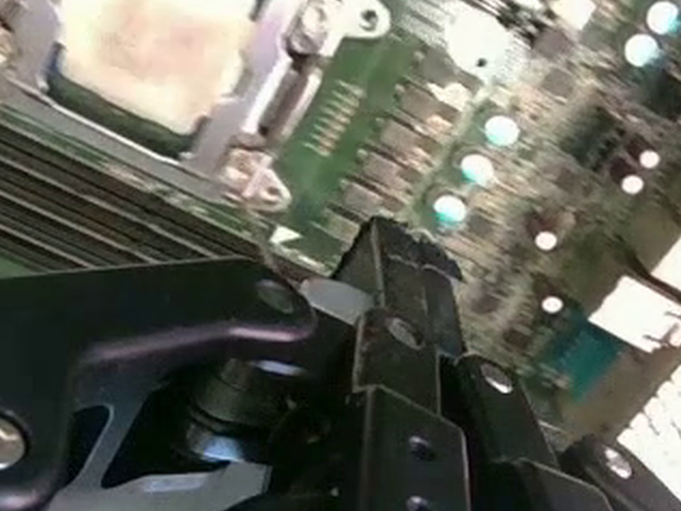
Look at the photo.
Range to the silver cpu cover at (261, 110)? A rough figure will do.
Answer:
about 9 inches
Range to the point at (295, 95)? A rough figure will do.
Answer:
about 9 inches
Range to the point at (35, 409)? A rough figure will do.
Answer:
about 3 inches
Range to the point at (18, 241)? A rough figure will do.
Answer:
about 10 inches
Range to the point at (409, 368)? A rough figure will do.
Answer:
about 4 inches
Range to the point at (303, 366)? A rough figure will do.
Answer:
about 4 inches
